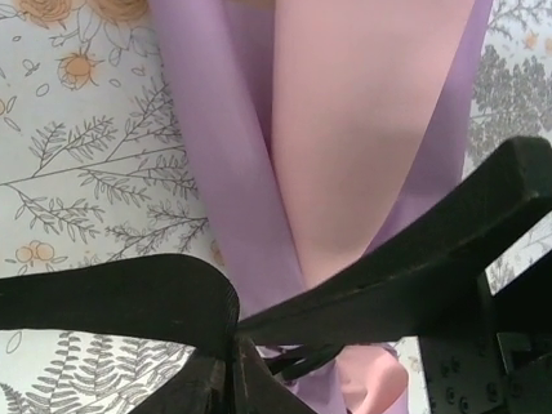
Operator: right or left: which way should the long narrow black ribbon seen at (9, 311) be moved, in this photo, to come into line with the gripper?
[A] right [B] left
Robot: [A]
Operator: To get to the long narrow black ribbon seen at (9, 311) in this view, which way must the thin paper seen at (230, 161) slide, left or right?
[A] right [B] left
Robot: [B]
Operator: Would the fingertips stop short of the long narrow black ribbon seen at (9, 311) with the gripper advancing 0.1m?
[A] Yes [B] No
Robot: [B]
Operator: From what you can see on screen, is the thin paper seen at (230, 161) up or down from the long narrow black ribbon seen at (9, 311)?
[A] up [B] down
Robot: [A]
